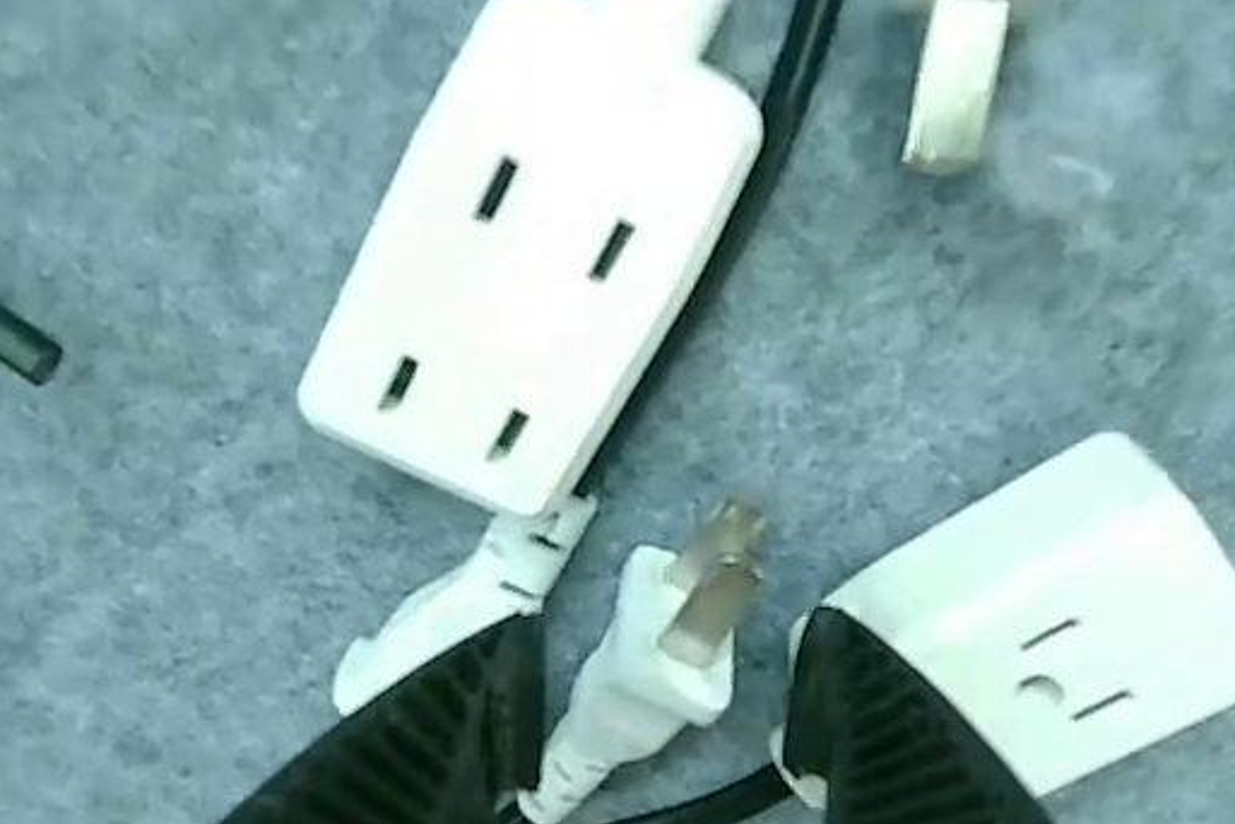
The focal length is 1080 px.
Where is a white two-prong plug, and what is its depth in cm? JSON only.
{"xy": [656, 680], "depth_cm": 12.1}
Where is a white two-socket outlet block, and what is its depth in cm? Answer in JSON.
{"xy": [571, 174], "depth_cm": 9.9}
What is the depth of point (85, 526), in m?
0.14
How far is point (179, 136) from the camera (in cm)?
11.8
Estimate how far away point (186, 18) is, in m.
0.11
